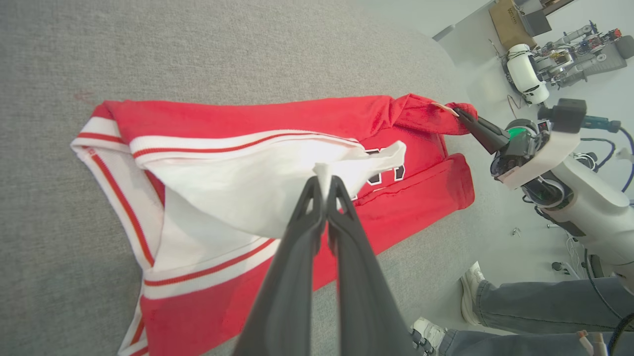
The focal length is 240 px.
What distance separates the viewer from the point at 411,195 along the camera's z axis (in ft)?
1.001

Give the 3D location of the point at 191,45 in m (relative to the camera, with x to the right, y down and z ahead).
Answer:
(-0.103, -0.103, 0.195)

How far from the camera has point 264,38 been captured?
0.243m

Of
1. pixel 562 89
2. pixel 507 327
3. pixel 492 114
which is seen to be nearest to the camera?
pixel 507 327

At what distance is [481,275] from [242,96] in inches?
47.14

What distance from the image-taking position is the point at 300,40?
273 millimetres

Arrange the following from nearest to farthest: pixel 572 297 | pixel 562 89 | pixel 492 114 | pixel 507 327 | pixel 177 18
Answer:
pixel 177 18 < pixel 572 297 < pixel 507 327 < pixel 492 114 < pixel 562 89

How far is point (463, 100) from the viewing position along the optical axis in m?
0.552

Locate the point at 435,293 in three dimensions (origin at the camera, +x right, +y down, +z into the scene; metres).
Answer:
(0.171, 0.177, 0.343)

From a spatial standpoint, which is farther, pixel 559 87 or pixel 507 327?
pixel 559 87

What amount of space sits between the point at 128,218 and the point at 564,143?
41.8cm

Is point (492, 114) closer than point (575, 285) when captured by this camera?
No

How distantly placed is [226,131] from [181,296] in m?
0.114

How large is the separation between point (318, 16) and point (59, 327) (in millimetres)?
373

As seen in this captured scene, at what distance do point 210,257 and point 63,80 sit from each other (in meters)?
0.145

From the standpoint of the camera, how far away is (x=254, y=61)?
227 millimetres

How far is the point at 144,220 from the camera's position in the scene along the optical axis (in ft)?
0.492

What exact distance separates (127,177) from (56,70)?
0.079 metres

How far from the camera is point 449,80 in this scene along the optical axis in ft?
1.757

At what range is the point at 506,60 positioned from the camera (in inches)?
104.88

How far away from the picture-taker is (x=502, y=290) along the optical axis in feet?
2.845

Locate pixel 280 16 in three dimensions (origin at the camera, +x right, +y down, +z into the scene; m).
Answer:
(-0.041, -0.174, 0.267)
